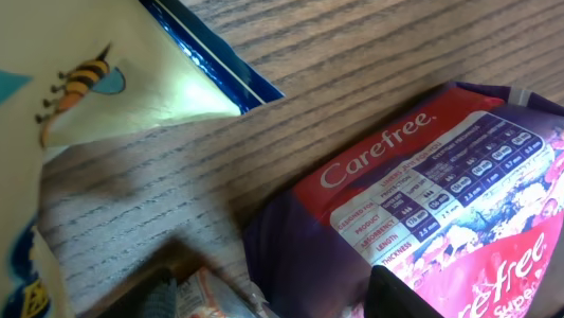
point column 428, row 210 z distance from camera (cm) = 11.0
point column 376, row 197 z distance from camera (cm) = 11.8
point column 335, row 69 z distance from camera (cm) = 12.7
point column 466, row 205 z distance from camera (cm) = 11.0
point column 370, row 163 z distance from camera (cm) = 13.2
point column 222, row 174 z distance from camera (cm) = 12.0
